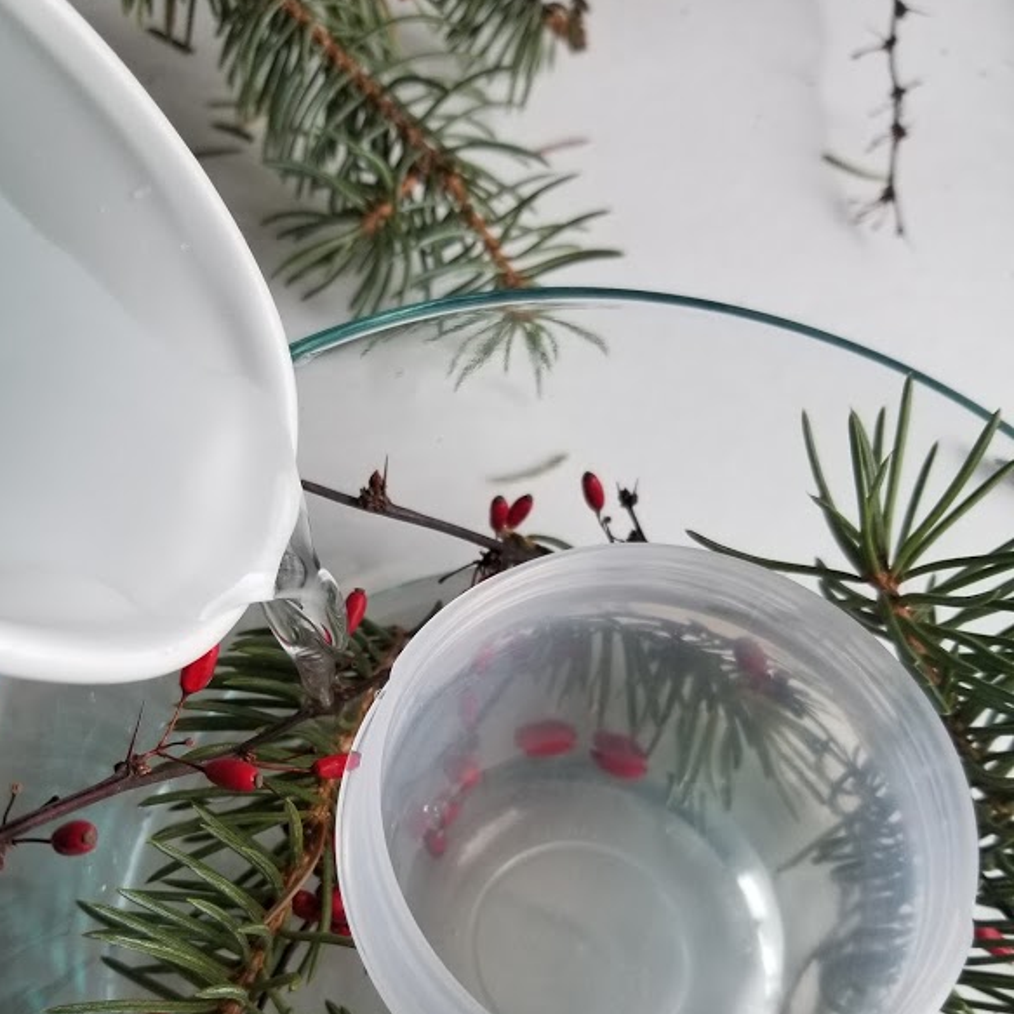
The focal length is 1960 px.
Input: For this image, is the point at x=280, y=199 less than 60 cm away from the camera?
Output: yep
Input: Let me know whether the dark brown branch at x=420, y=519 is farther from the camera than 40 cm.
Output: nope
Input: Nearer to camera: the point at x=926, y=53, or the point at x=482, y=343?
Output: point at x=482, y=343
